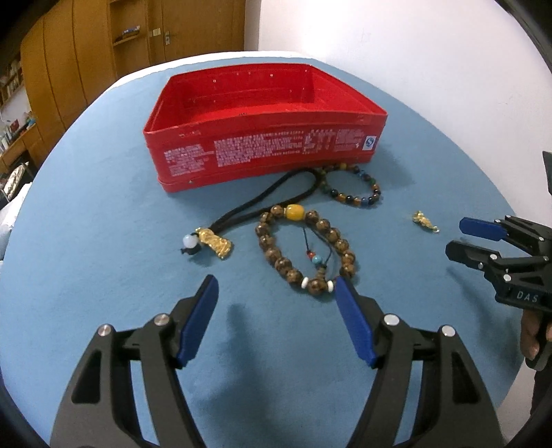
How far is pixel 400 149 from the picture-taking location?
10.70 inches

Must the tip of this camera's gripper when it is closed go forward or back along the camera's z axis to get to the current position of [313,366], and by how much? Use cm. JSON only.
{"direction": "back", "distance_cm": 2.1}

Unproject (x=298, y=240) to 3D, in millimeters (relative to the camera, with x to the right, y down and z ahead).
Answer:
(16, 10, 163)

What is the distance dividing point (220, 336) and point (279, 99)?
0.366 m

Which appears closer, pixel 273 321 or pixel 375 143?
pixel 273 321

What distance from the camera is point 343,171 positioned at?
22.0 cm

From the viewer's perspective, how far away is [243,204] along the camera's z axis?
17.8cm

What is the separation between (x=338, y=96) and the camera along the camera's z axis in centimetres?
26.8

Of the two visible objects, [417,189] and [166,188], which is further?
[417,189]

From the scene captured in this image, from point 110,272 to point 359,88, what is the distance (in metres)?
0.671

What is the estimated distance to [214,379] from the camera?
0.099 metres

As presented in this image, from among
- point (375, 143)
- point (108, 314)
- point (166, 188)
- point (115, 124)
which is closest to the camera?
point (108, 314)

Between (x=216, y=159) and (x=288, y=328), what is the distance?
0.147 metres

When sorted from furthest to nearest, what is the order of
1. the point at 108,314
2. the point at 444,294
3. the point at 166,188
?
the point at 166,188 > the point at 444,294 > the point at 108,314

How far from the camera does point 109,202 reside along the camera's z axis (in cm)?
17.4

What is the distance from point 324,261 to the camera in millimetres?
153

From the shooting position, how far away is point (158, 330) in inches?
2.49

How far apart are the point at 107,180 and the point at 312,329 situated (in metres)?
0.271

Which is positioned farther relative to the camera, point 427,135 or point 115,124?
point 427,135

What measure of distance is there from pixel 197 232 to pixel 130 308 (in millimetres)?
79

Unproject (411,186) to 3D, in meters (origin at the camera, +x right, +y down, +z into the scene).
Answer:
(0.163, -0.049, 0.218)

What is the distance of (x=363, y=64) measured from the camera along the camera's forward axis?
1.972ft

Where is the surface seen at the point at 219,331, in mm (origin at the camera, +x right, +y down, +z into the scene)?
(-37, 66, 119)

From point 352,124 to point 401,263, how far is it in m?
0.139

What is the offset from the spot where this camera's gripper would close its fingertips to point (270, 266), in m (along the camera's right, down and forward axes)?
(-0.005, -0.007, 0.019)

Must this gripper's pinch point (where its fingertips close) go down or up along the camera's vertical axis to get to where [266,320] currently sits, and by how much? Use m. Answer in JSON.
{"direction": "down", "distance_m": 0.025}

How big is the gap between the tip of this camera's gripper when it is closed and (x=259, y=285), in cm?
1.6
